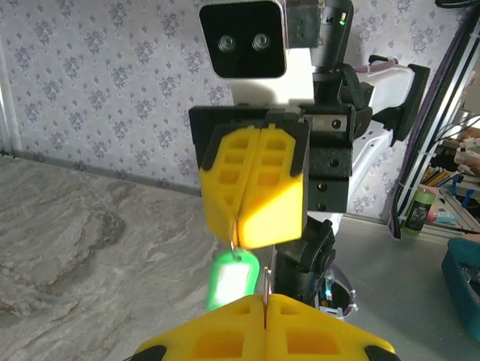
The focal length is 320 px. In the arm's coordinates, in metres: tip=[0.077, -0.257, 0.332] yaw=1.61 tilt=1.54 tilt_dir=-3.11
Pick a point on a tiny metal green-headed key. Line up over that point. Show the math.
Tiny metal green-headed key: pixel (229, 279)
Spot straight below the gripper: below the picture
Offset right in the picture ≈ -0.011 m
Offset up in the picture ≈ 0.038 m
Picture right, in the arm's axes = (cos(yaw), sin(yaw)) = (cos(1.61), sin(1.61)) = (-0.039, 0.999)
Picture up, in the arm's axes = (-sin(yaw), cos(yaw)) = (-0.999, -0.039)
Move = offset right * picture right + offset up * picture up = -0.011 * (-0.039, 0.999) + 0.038 * (-0.999, -0.039) = (-0.038, -0.012) m
Goal = tip + move = (0.077, -0.257) + (-0.038, -0.012) = (0.039, -0.269) m
Distance to move = sqrt((-0.038)^2 + (-0.012)^2) = 0.040 m
Lined up already (within 0.02 m)? 0.040 >= 0.02, so no
